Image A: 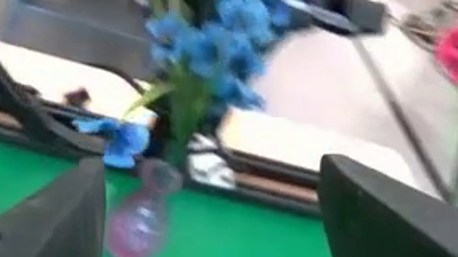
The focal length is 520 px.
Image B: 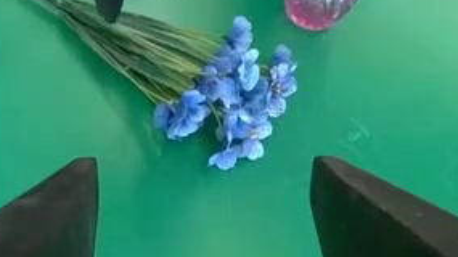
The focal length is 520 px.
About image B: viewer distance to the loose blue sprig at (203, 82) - 0.3m
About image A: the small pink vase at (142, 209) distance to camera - 0.5m
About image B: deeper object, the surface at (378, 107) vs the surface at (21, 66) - the surface at (378, 107)
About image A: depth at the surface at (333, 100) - 2.7m
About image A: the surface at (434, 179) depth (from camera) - 2.5m
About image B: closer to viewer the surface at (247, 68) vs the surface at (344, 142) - the surface at (247, 68)
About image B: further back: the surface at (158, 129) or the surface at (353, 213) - the surface at (158, 129)
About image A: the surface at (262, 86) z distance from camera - 2.5m
